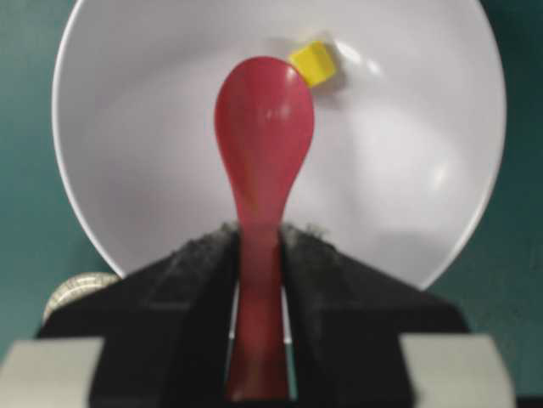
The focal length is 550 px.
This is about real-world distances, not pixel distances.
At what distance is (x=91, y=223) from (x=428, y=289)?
156 mm

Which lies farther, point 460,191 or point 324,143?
point 324,143

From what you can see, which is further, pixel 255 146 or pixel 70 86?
pixel 70 86

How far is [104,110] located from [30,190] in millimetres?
93

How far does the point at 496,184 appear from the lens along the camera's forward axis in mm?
247

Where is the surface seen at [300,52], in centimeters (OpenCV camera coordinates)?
(1.4, -6.5, 22.6)

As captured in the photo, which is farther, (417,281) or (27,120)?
(27,120)

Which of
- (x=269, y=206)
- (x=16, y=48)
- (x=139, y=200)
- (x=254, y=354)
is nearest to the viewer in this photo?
(x=254, y=354)

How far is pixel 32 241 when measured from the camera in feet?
0.926

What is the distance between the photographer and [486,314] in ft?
0.850

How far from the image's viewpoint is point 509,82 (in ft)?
0.777

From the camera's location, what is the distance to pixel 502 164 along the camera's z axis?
24.4 cm

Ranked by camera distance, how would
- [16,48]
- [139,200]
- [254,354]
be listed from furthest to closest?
[16,48], [139,200], [254,354]

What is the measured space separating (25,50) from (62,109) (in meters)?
0.090

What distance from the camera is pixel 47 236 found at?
281 millimetres

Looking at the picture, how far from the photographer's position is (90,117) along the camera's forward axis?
0.670 ft

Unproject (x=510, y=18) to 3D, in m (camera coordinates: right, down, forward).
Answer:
(0.102, -0.081, 0.232)

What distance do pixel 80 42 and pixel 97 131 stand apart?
0.033m

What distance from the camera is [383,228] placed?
217 mm

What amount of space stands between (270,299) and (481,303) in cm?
14.7

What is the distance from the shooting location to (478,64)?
0.579 ft

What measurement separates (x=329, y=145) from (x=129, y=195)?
88 millimetres

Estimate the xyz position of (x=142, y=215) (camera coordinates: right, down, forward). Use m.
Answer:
(-0.050, 0.001, 0.219)
